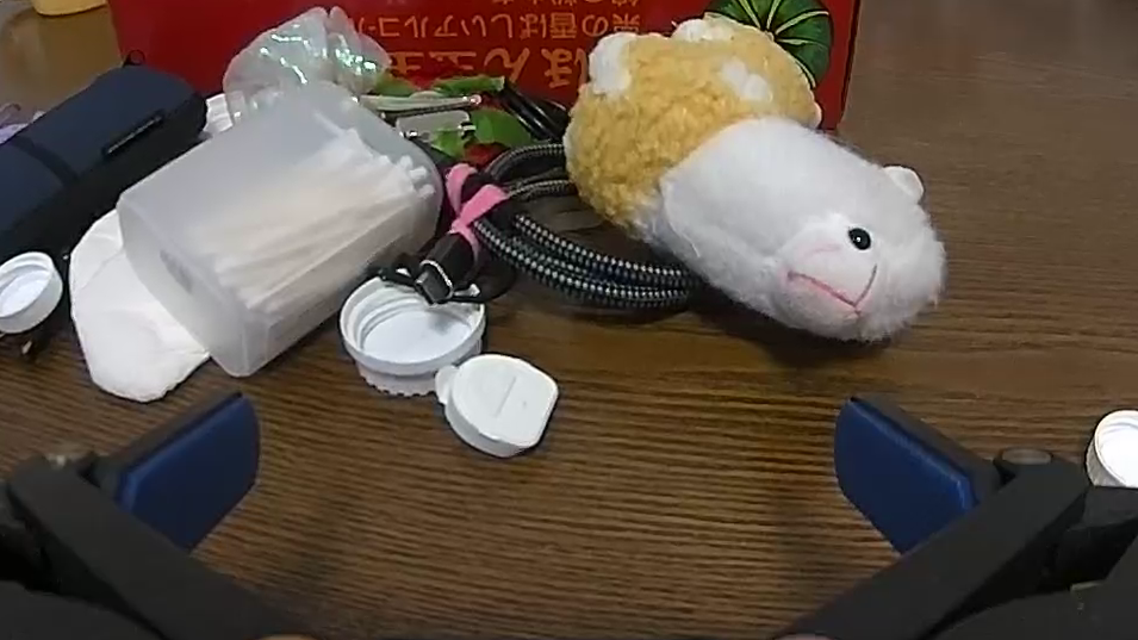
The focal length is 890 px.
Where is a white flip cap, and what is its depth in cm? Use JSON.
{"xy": [502, 404], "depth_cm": 22.2}
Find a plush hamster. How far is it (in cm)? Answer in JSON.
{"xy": [764, 190], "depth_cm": 22.9}
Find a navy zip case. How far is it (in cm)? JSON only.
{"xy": [49, 166], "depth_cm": 29.0}
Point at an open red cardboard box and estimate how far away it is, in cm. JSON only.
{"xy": [478, 35], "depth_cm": 35.1}
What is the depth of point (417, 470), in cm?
21.9
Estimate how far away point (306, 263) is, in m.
0.240
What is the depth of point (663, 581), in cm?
18.8
